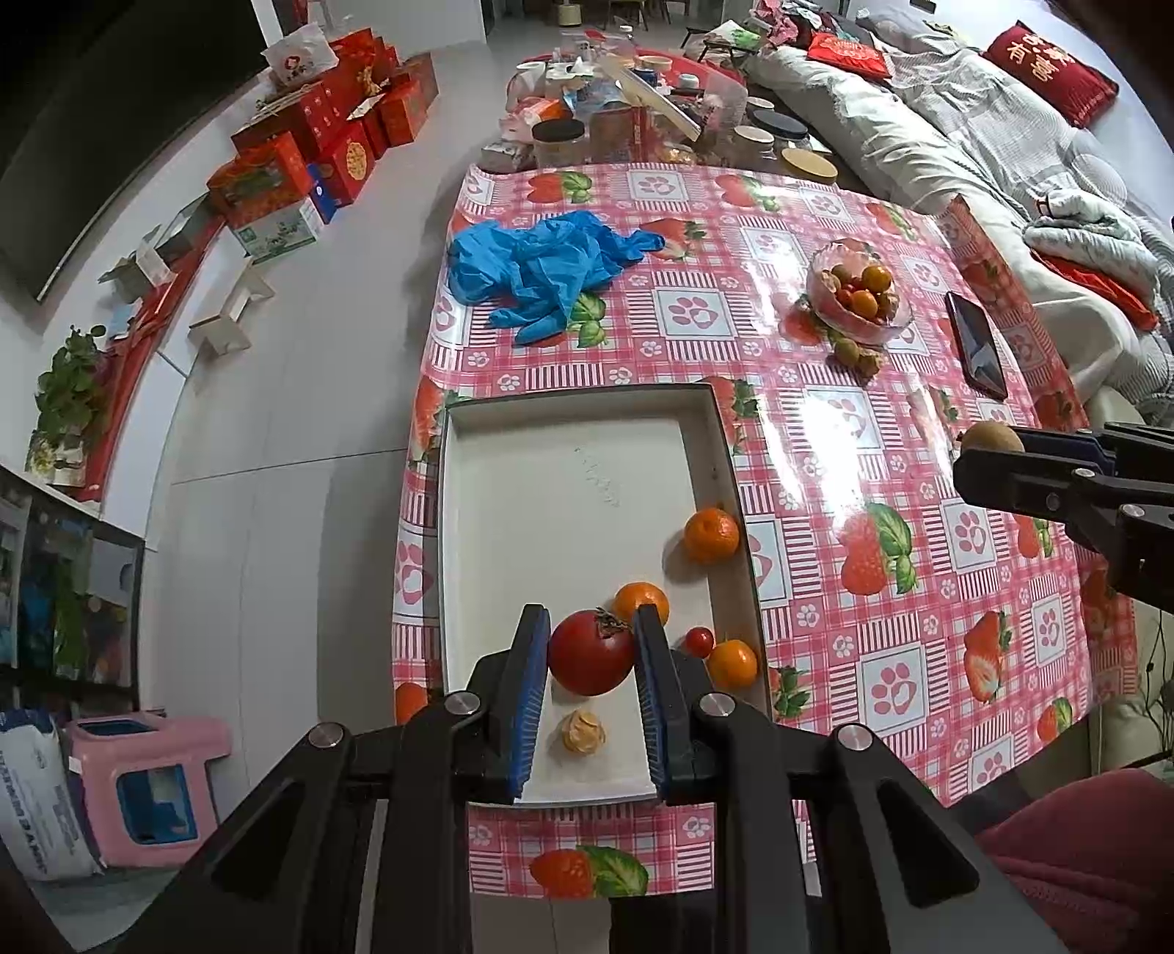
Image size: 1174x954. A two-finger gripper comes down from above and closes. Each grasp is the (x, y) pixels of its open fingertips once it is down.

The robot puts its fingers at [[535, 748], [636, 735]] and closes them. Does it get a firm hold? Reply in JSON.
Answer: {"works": true}

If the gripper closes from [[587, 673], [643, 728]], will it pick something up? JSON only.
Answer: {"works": false, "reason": "misses"}

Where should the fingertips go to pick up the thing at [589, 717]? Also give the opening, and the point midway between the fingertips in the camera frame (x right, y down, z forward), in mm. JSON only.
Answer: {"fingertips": [[546, 722], [619, 735]], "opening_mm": 51, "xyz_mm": [-6, 154, 279]}

